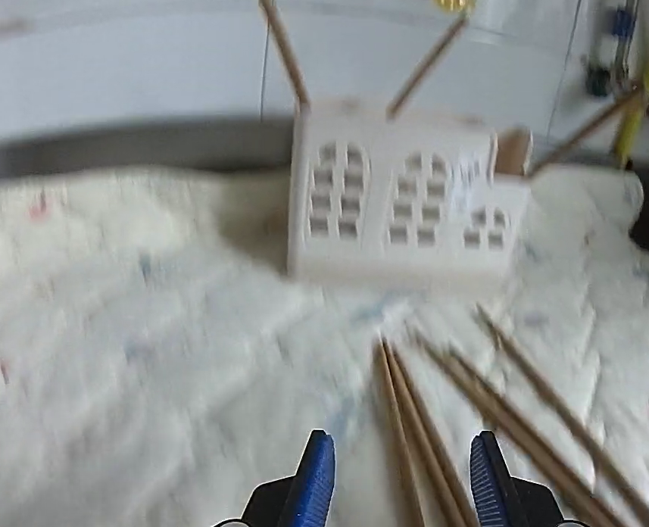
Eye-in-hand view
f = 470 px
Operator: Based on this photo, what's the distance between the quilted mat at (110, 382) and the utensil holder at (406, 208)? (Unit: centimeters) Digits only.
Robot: 24.1
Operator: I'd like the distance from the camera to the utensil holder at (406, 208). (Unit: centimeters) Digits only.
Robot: 34.7
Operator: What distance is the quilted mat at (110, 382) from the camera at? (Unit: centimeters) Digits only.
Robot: 26.7
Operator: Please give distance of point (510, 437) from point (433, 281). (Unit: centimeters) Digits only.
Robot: 16.0
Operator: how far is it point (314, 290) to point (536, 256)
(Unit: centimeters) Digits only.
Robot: 25.3
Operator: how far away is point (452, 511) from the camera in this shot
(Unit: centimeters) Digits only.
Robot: 19.7
